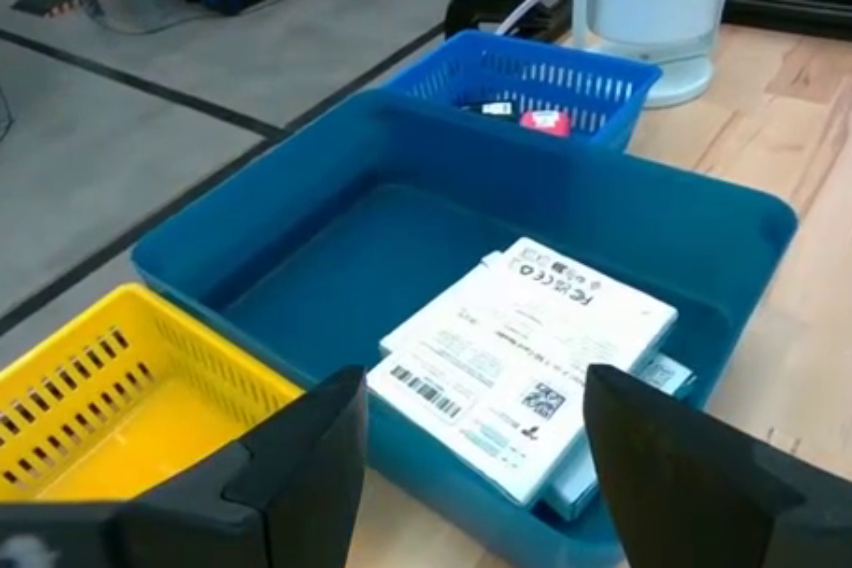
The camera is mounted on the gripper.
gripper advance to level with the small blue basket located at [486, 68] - 372 mm.
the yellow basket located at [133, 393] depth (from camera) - 295 mm.
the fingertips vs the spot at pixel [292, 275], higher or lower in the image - Lower.
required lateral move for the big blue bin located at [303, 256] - Left.
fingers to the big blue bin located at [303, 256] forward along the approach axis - 252 mm.
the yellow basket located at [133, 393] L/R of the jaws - Left.
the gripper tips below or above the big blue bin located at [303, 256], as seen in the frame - Below.
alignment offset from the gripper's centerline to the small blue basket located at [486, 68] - 33 mm to the right, 56 mm up.
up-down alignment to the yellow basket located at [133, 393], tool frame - 94 mm down.
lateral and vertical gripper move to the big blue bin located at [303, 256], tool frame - 85 mm to the left, 51 mm down.
